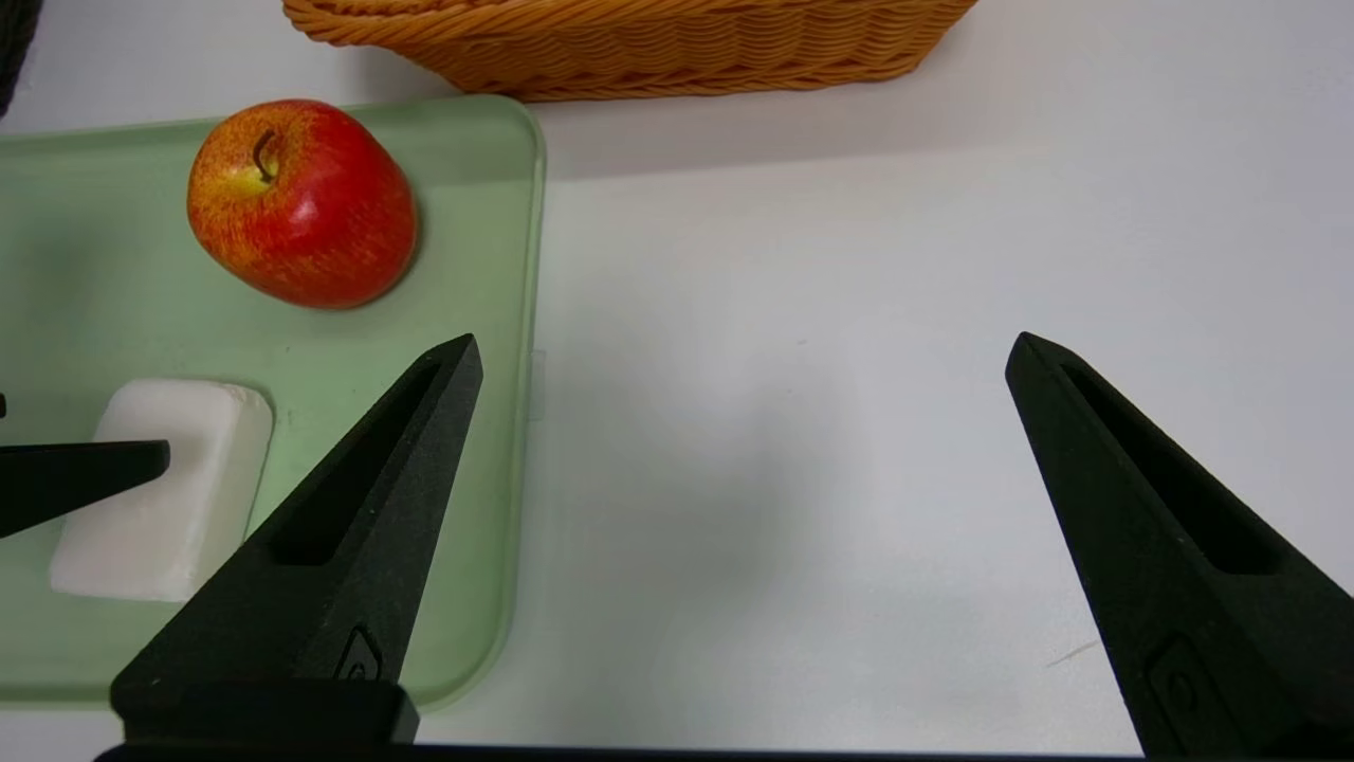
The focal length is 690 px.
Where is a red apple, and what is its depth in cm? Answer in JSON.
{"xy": [303, 200], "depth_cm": 24.7}
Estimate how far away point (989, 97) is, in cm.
30.6
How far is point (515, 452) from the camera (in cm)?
27.3
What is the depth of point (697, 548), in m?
0.257
